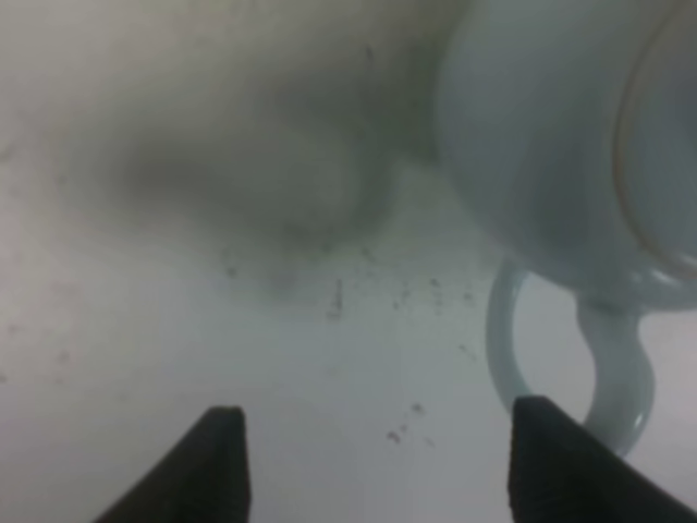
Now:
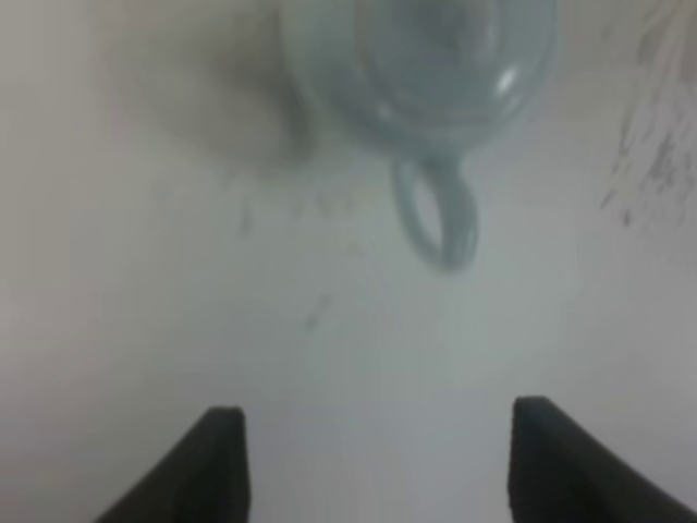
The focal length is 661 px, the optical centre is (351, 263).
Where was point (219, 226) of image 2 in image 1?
[313, 317]
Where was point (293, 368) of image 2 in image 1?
[377, 492]
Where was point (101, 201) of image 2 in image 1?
[167, 278]
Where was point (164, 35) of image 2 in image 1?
[280, 69]
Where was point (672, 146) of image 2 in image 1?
out of view
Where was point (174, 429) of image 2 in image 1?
out of view
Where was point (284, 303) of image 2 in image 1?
[379, 415]
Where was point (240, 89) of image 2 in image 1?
[367, 148]
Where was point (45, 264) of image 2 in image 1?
[82, 353]
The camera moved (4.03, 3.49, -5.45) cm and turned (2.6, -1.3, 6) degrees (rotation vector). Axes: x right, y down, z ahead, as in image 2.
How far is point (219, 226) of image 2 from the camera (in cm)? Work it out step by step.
Same point in image 1: (313, 317)
Lens distortion: small
With the camera's turn undone = (313, 317) rotated by (-2.6, 1.3, -6) degrees = (335, 350)
Disparity in y = 350 - 226 = 124 px
Pixels from centre = 350 - 263 = 87 px
Depth = (focal length * move down - pixels from centre * move ahead) / disparity = (661 * 3.49 - 87 * (-5.45)) / 124 = (2306.89 - (-474.15)) / 124 = 2781.04 / 124 = 22.4 cm
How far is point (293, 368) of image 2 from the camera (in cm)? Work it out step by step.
Same point in image 1: (377, 492)
Lens distortion: small
With the camera's turn undone = (377, 492) rotated by (-2.6, 1.3, -6) degrees = (418, 522)
Disparity in y = 522 - 368 = 154 px
Pixels from centre = 522 - 263 = 259 px
Depth = (focal length * move down - pixels from centre * move ahead) / disparity = (661 * 3.49 - 259 * (-5.45)) / 154 = (2306.89 - (-1411.55)) / 154 = 3718.44 / 154 = 24.1 cm
